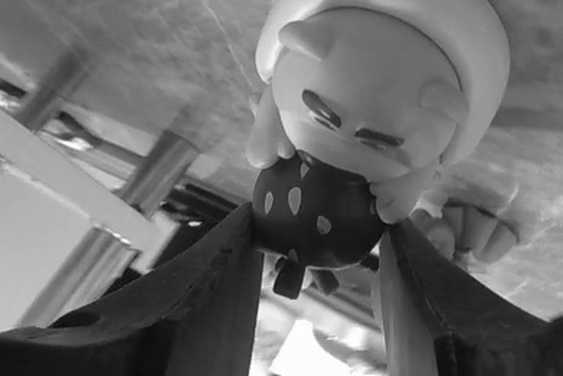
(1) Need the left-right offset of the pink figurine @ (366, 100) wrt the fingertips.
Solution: right by 0.010 m
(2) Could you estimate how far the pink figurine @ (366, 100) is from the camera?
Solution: approximately 0.104 m
